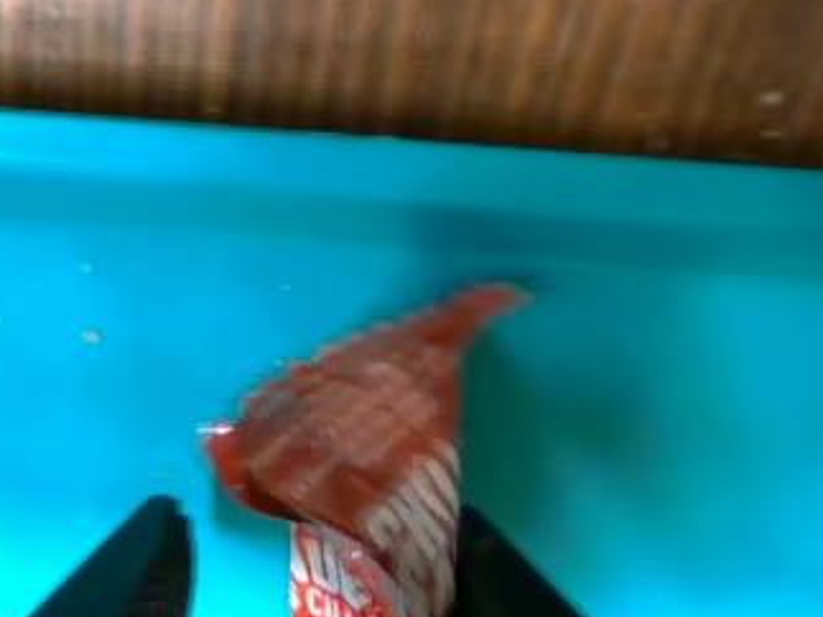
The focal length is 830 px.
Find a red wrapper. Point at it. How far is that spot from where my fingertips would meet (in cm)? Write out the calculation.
Where the fingertips would meet: at (304, 540), depth ≈ 9.5 cm
Red wrapper: at (337, 457), depth ≈ 7.6 cm
Ahead = object depth − fingertip depth = 7.6 − 9.5 = -1.9 cm
Right of the fingertips ≈ 0.3 cm
Down from the fingertips ≈ -1.4 cm
Straight-line distance = √(ahead² + right² + down²) = √((-1.9)² + 0.3² + (-1.4)²) = 2.4 cm
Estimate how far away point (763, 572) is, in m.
0.102
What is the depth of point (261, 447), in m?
0.078
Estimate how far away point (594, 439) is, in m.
0.095
